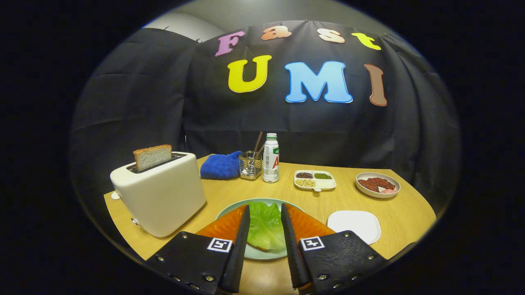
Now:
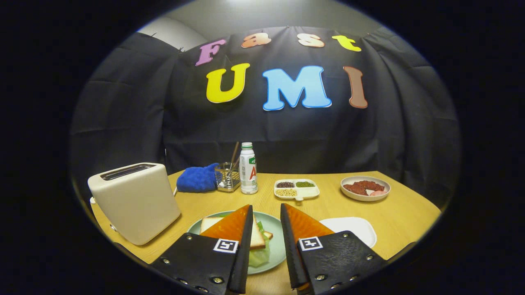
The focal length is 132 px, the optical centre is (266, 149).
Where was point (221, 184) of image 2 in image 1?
[244, 172]
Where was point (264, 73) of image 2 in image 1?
[286, 66]
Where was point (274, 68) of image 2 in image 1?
[296, 61]
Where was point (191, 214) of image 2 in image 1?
[216, 202]
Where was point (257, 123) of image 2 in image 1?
[279, 114]
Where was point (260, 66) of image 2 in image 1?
[282, 58]
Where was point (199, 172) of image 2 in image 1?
[222, 159]
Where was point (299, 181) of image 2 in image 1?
[317, 173]
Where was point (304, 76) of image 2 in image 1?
[326, 71]
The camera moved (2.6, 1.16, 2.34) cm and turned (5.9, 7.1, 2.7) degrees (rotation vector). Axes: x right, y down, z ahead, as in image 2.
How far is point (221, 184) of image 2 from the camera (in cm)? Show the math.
In image 1: (244, 172)
Lens distortion: too large to triangulate
Depth by eye ≈ 47.5 cm
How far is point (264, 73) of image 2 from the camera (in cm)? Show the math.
In image 1: (286, 66)
Lens distortion: too large to triangulate
Depth by eye ≈ 61.6 cm
